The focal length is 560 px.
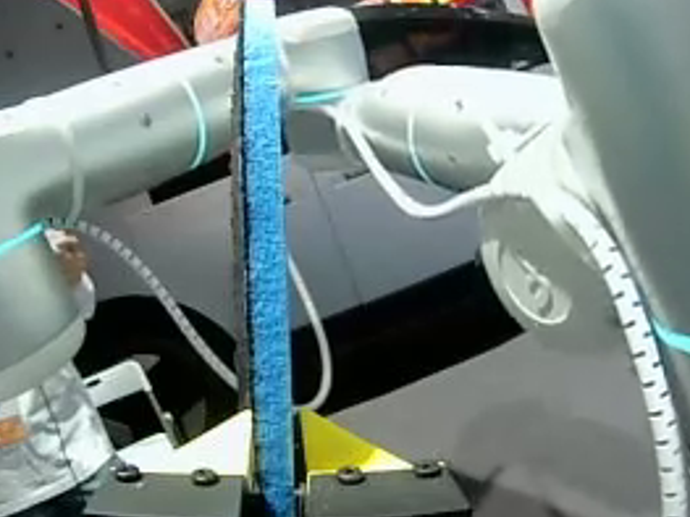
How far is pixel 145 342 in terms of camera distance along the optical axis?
8.341 feet

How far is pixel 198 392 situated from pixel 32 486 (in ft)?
5.192

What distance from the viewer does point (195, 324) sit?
2.588 meters

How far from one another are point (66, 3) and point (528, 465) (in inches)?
263.95

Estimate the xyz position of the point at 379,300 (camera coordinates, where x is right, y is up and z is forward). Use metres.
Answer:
(0.166, -0.201, 2.665)

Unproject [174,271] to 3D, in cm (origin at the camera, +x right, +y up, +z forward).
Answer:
(-80.4, -6.8, 255.0)

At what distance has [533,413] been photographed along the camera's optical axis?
0.743m

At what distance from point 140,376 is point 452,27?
2161 millimetres

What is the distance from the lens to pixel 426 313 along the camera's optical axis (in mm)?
2711

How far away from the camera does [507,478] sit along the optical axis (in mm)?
626

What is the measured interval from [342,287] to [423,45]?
4.044 ft

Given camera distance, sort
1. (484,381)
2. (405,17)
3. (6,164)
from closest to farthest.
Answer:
(6,164)
(484,381)
(405,17)

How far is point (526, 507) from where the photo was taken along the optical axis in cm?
56.2

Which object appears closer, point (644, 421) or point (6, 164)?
point (6, 164)

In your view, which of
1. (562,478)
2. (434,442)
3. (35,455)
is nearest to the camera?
(562,478)

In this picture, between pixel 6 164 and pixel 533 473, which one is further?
pixel 533 473

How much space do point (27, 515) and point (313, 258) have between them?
5.794 feet

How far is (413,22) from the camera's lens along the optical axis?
252.8 cm

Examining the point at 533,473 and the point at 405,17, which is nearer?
the point at 533,473

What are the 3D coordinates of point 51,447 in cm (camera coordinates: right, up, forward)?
(-64.9, -44.5, 108.4)

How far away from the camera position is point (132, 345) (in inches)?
99.87

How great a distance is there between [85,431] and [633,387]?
1.136 meters

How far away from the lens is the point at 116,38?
6.054 m
